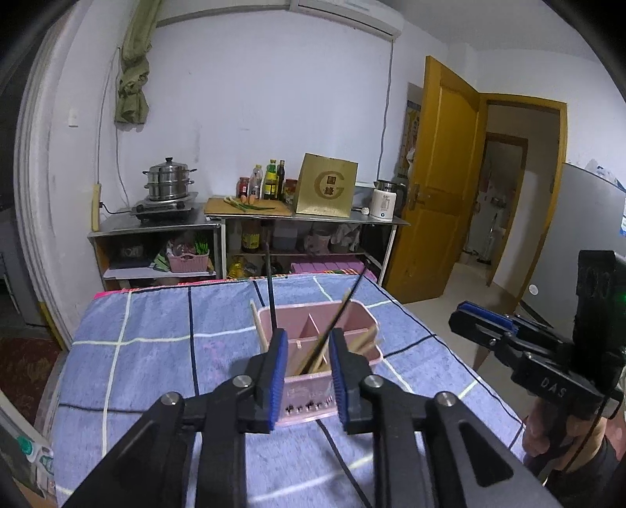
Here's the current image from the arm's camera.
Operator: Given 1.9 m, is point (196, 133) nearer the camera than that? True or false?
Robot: True.
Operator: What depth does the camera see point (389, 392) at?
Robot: The camera is 6.3 cm from point (389, 392).
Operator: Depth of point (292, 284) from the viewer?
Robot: That's 61.1 cm.
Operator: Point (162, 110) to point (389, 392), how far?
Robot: About 171.0 cm apart.
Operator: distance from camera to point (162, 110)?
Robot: Looks like 102.6 cm.
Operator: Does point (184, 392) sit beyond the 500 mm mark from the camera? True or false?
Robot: False.
